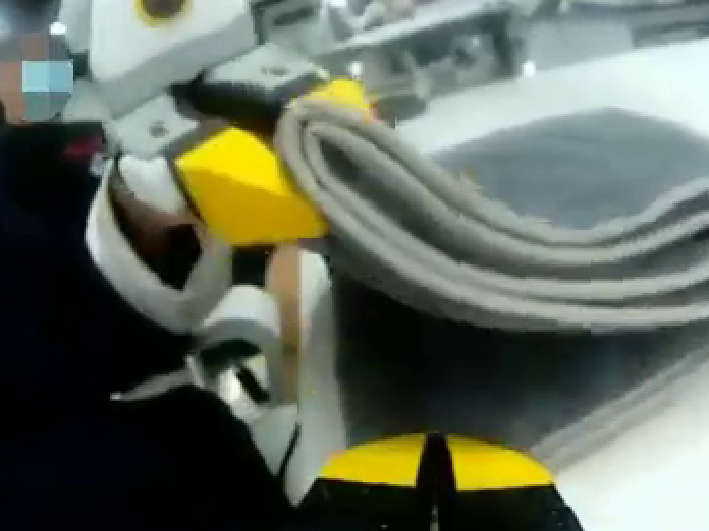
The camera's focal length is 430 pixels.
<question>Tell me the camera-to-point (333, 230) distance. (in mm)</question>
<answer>About 101 mm.</answer>
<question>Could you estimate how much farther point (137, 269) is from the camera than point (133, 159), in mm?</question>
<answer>About 107 mm.</answer>
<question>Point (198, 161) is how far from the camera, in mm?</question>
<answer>About 118 mm.</answer>
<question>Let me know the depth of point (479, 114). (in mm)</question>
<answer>About 493 mm.</answer>
